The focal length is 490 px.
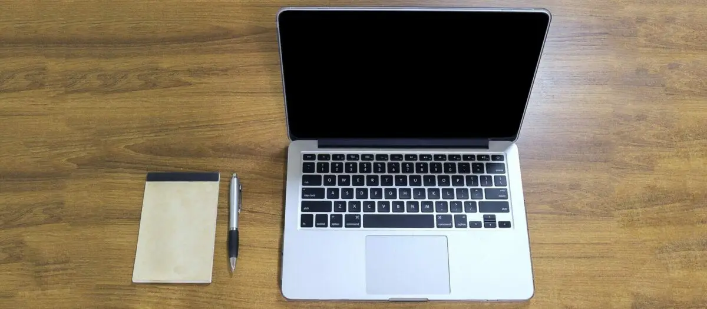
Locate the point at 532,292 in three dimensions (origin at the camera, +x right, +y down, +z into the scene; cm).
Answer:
(22, 17, 60)

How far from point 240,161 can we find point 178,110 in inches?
5.3

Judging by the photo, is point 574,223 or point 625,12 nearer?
point 574,223

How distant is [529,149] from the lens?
700 mm

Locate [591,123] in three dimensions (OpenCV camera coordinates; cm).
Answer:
(35, -5, 72)

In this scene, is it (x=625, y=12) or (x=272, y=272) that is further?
(x=625, y=12)

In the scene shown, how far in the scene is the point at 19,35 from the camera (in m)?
0.79

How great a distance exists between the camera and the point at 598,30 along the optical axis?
80 cm

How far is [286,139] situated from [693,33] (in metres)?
0.68

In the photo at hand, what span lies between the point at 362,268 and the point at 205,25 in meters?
0.48

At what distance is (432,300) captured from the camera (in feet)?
1.97

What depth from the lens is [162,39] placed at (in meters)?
0.79

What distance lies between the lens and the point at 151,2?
0.83m

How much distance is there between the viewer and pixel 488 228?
63 centimetres

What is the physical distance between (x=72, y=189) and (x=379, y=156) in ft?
1.39

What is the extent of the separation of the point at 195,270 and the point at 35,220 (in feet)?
0.77

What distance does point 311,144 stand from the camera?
2.24 ft

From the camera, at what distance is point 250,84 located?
756 mm

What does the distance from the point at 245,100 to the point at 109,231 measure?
260 millimetres

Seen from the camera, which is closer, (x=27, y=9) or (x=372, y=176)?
(x=372, y=176)

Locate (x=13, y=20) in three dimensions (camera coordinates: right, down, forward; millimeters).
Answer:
(-556, -219, 800)
